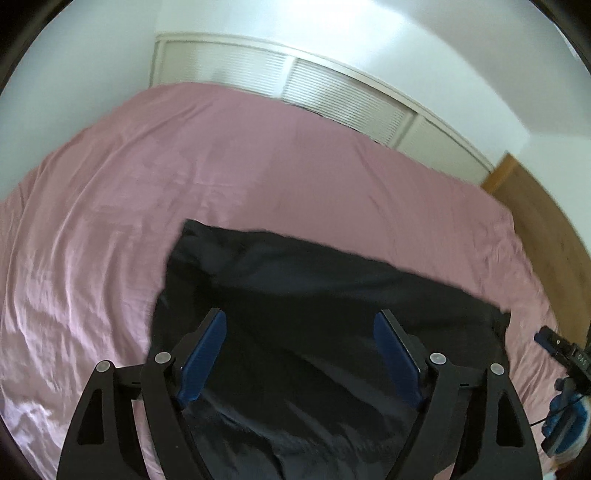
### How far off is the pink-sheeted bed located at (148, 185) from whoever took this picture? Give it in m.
0.335

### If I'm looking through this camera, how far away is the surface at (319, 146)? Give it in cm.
65.4

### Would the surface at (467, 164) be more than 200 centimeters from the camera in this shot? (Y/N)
N.

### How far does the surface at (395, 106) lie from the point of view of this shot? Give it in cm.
95.5

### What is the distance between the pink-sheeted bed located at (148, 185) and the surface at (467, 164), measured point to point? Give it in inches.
63.7

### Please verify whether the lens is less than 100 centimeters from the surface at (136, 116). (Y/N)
Y.

